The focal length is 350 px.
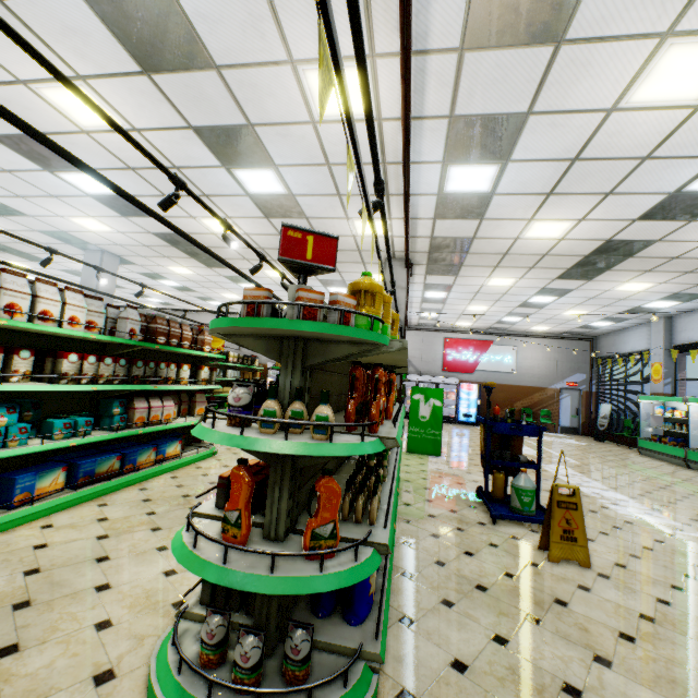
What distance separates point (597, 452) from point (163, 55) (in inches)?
588

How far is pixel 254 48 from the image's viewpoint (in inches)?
143

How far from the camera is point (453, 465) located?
25.6ft

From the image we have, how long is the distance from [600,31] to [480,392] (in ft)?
51.6

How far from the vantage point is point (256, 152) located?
5344 millimetres

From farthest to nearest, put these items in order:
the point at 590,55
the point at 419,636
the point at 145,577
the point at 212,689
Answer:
1. the point at 590,55
2. the point at 145,577
3. the point at 419,636
4. the point at 212,689

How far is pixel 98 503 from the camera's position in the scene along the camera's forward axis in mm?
4027

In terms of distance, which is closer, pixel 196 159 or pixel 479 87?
pixel 479 87

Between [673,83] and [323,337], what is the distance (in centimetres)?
473

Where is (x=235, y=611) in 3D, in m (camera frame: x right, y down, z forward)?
(-0.72, 1.65, 2.20)

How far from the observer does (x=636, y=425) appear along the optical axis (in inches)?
545

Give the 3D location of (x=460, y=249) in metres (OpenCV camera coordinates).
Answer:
(2.66, -2.37, 8.30)

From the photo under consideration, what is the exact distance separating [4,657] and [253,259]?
957cm

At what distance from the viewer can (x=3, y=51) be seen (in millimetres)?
3953

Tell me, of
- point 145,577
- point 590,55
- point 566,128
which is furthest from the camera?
point 566,128

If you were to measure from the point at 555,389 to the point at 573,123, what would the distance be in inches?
636

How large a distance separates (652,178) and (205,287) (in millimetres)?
14046

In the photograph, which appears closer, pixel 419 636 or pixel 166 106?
pixel 419 636

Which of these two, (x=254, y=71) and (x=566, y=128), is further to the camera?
(x=566, y=128)

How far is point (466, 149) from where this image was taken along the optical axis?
16.0 feet

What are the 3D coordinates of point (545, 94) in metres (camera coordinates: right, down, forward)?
(2.19, -2.83, 3.88)

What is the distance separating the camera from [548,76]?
367 centimetres

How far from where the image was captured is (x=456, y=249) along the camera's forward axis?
8328 millimetres
